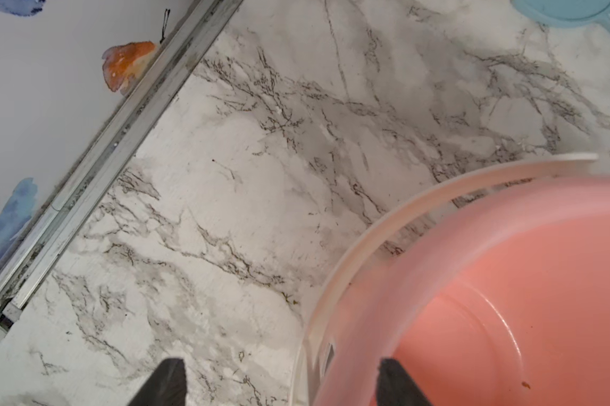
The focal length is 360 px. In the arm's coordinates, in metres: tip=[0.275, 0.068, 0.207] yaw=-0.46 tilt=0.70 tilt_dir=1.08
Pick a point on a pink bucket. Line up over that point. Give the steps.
Pink bucket: at (586, 209)
Where the gripper would land: (269, 299)
Offset right in the picture ≈ 0.108 m
Offset up in the picture ≈ 0.043 m
Picture right, in the arm's axes = (cos(yaw), sin(yaw)) = (cos(-0.46), sin(-0.46)) = (0.896, -0.444)
Picture up, in the arm's axes = (-sin(yaw), cos(yaw)) = (0.444, 0.896)
Move = offset right × picture right + offset up × picture up = 0.108 × (0.896, -0.444) + 0.043 × (0.444, 0.896) = (0.116, -0.009) m
Target = tip + move = (0.275, 0.068) + (0.116, -0.009) = (0.391, 0.059) m
Length of the move = √(0.116² + (-0.009)²) = 0.116 m
Lined up before the move (within 0.02 m)? 0.116 ≥ 0.02, so no
